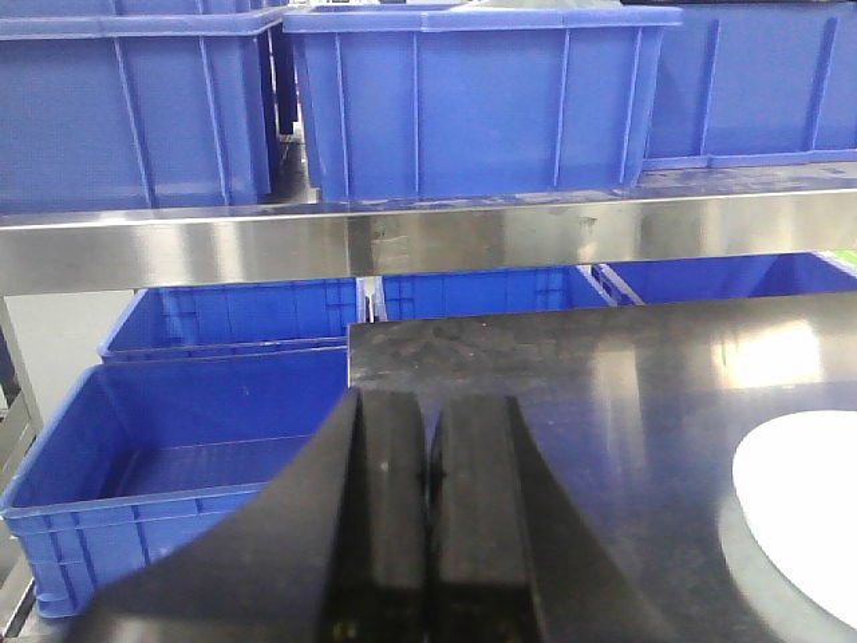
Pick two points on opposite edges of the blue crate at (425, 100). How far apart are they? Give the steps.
Physical span ≈ 32.9 cm
Edge pixels: (301, 104), (652, 93)
Span in the image = √((652 - 301)² + (104 - 93)²) = 351 px
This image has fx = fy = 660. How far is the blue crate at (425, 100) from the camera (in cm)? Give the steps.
Depth = focal length · physical span / span in the image = 660 · 32.9 / 351 = 61.9 cm
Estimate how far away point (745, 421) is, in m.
0.456
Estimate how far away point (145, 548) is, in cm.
79.3
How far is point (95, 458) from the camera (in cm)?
99.6
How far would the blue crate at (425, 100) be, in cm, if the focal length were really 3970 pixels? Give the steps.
Depth = focal length · physical span / span in the image = 3970 · 32.9 / 351 = 372.1 cm
